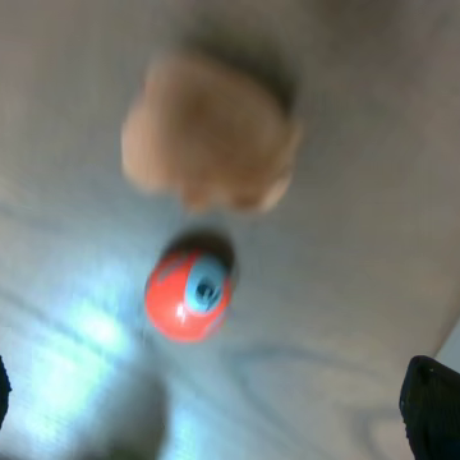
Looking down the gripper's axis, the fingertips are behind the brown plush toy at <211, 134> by 143 millimetres.
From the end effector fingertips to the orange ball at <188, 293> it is 162 millimetres.
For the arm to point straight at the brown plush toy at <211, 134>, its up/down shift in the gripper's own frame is 22 millimetres up.
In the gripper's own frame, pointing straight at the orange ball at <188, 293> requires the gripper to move down.
